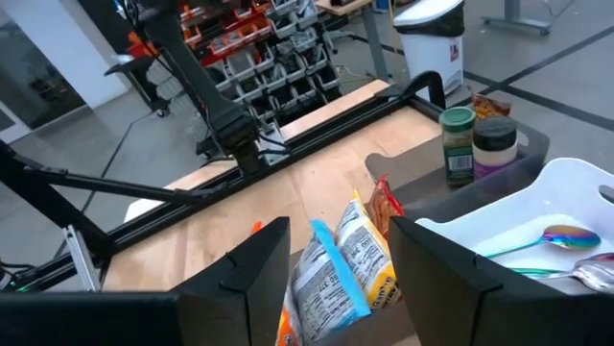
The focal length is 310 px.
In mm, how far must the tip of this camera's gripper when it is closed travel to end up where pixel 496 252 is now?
327

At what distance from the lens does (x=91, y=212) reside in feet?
9.197

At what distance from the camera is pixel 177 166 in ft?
9.294

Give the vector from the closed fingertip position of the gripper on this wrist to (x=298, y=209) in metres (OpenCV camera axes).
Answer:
(-0.028, 0.042, 0.446)

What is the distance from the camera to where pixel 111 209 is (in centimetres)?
270.1

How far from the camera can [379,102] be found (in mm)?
704

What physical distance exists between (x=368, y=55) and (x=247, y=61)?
1.585 meters

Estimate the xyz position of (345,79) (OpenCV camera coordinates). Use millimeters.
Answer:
(358, -917, 2973)

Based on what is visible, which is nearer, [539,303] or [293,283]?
[539,303]

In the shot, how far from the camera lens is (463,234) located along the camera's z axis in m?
0.362

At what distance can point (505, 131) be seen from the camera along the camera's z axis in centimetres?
34.9

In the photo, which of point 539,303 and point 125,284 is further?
point 125,284

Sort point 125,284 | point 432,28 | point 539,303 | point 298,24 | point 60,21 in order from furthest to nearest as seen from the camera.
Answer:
point 60,21 > point 298,24 > point 432,28 > point 125,284 > point 539,303

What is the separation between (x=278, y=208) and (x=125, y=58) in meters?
3.972

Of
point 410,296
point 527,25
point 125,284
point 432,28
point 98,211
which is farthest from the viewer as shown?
point 98,211

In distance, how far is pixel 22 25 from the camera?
4.153 metres

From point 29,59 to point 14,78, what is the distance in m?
0.362

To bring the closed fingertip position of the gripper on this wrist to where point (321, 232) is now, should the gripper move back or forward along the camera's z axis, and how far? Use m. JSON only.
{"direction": "forward", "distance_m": 0.239}

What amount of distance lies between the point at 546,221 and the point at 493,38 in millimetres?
2827

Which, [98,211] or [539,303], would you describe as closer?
[539,303]

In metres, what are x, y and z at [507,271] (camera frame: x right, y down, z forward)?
(0.042, 0.020, 0.065)

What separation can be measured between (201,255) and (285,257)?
1.686 feet

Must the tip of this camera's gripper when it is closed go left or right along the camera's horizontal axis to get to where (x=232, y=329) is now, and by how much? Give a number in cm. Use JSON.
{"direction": "left", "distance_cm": 2.3}

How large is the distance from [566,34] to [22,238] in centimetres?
494.6

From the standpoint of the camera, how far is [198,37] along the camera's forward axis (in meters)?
2.050

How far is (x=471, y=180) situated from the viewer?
43.1cm

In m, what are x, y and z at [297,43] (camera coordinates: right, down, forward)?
(-0.073, -0.890, 2.100)
